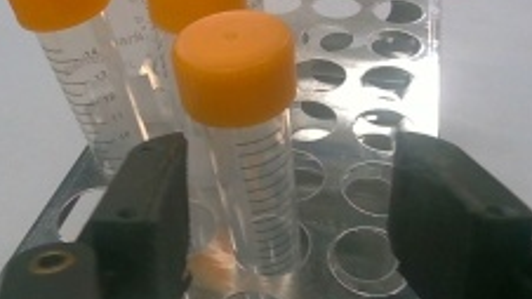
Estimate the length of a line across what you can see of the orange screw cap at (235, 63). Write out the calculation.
Physical size ≈ 1.9 cm
Opposite edges: (235, 10), (235, 125)
Apparent size = 125 - 10 = 115 px
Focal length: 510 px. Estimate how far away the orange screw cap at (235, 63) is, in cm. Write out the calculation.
Depth = focal length * physical size / apparent size = 510 * 1.9 / 115 = 8.4 cm
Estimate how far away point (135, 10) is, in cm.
13.1
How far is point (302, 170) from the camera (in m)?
0.140
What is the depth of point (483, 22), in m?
0.328
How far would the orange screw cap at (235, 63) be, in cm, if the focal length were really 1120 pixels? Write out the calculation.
Depth = focal length * physical size / apparent size = 1120 * 1.9 / 115 = 18.5 cm
